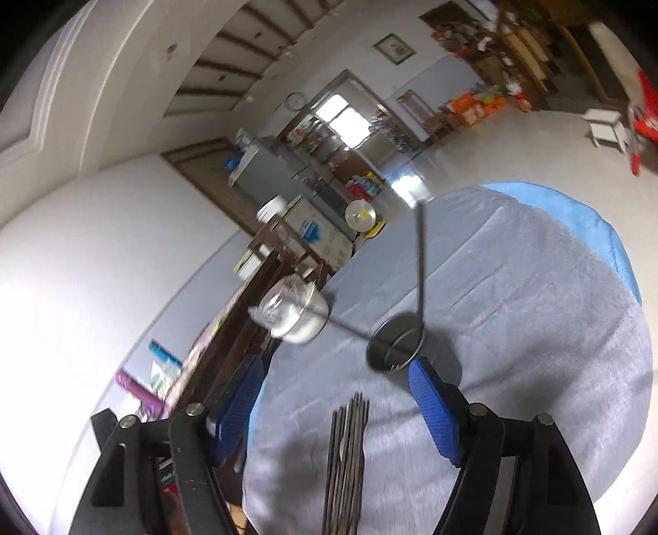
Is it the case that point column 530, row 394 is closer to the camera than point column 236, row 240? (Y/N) Y
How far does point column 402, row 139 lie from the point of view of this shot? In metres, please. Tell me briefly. Looks like 3.9 metres.
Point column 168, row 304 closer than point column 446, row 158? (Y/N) Y
